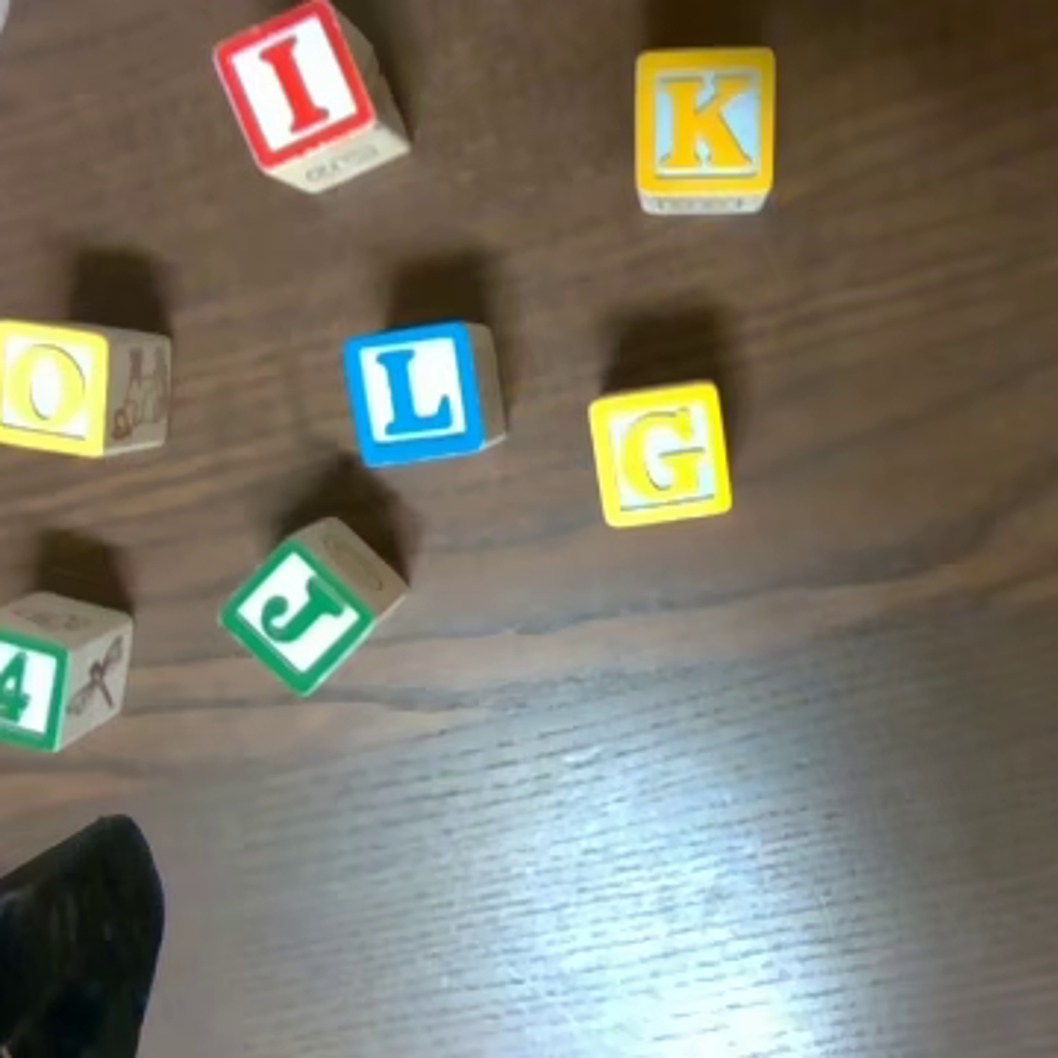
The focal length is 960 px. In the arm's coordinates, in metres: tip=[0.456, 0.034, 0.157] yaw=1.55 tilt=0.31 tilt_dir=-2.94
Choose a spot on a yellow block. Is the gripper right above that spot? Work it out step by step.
Yellow block: at (662, 468)
Spot straight below the gripper: (656, 581)
Error right in the image ≈ 0.002 m
Error up in the image ≈ 0.032 m
Image right, in the arm's axes = (cos(yaw), sin(yaw)) = (cos(1.55), sin(1.55)) = (0.021, 1.000)
Image up, in the arm's axes = (-sin(yaw), cos(yaw)) = (-1.000, 0.021)
Move = error right × image right + error up × image up = 0.002 × (0.021, 1.000) + 0.032 × (-1.000, 0.021) = (-0.032, 0.003) m
Goal = tip + move = (0.456, 0.034) + (-0.032, 0.003) = (0.424, 0.037) m
Distance to move = √((-0.032)² + 0.003²) = 0.032 m
Lined up (within 0.02 m)? 0.032 ≥ 0.02, so no
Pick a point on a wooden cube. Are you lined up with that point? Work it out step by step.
Wooden cube: at (42, 674)
Spot straight below the gripper: (656, 581)
Error right in the image ≈ -0.155 m
Error up in the image ≈ -0.023 m
Image right, in the arm's axes = (cos(yaw), sin(yaw)) = (cos(1.55), sin(1.55)) = (0.021, 1.000)
Image up, in the arm's axes = (-sin(yaw), cos(yaw)) = (-1.000, 0.021)
Move = error right × image right + error up × image up = -0.155 × (0.021, 1.000) + (-0.023) × (-1.000, 0.021) = (0.020, -0.155) m
Goal = tip + move = (0.456, 0.034) + (0.020, -0.155) = (0.476, -0.121) m
Distance to move = √(0.020² + (-0.155)²) = 0.156 m
Lined up (within 0.02 m)? 0.156 ≥ 0.02, so no
